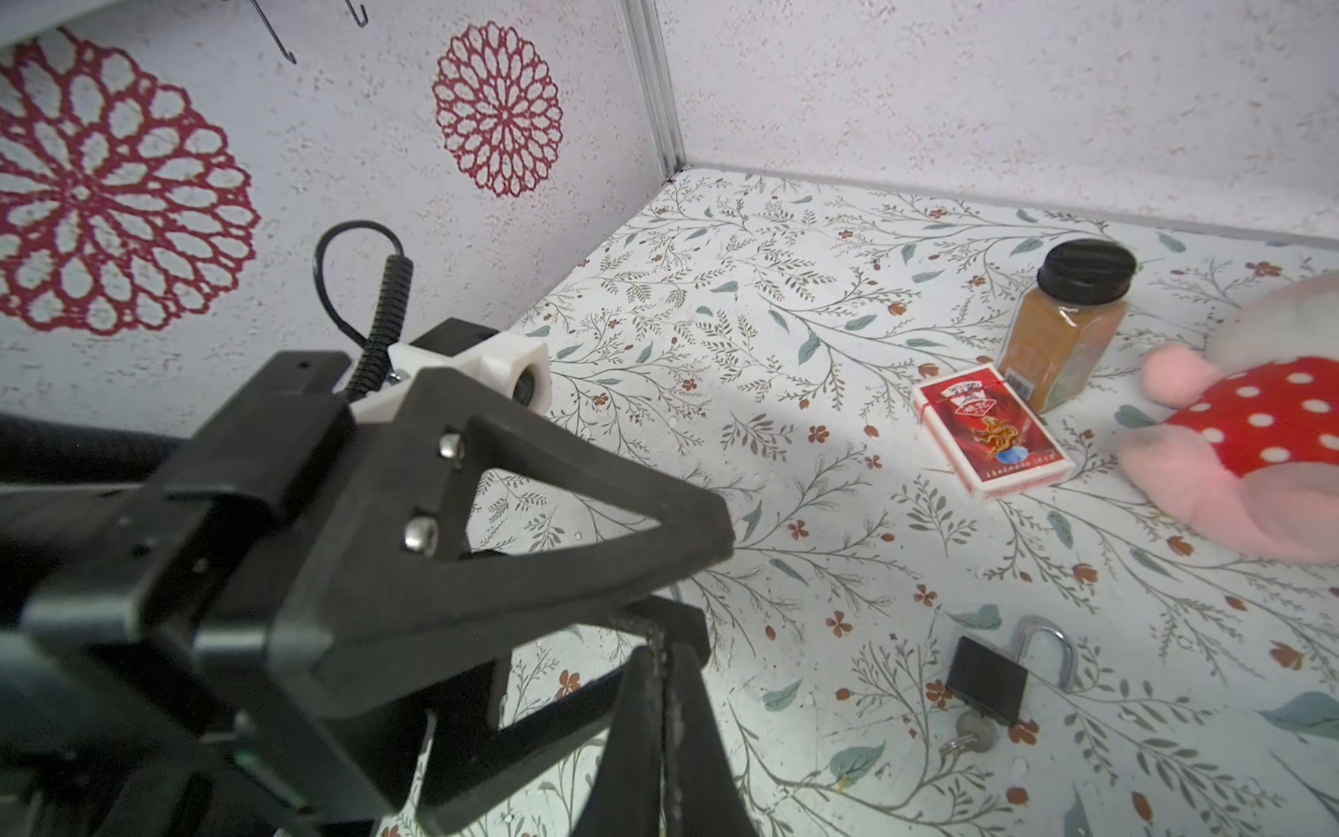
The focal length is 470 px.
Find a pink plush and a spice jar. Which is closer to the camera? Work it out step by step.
Pink plush: pixel (1211, 475), depth: about 24.1 cm
Spice jar: pixel (1067, 321), depth: about 28.1 cm
Depths: 24.1 < 28.1
Closer to the camera: pink plush
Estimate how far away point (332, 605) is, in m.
0.071
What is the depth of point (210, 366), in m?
0.449
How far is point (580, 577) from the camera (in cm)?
9.2
